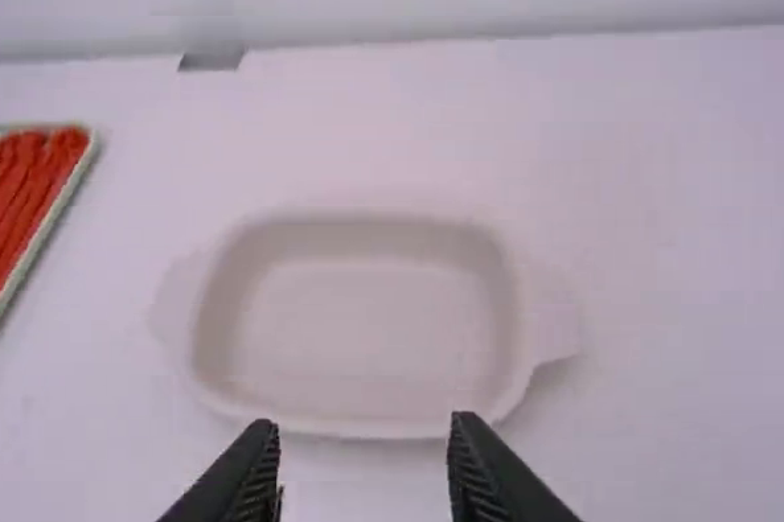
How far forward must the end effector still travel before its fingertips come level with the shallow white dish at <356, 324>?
About 21 centimeters along the axis.
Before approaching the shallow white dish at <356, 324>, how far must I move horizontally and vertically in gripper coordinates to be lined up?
You'd move 1 centimeter to the left and 11 centimeters down.
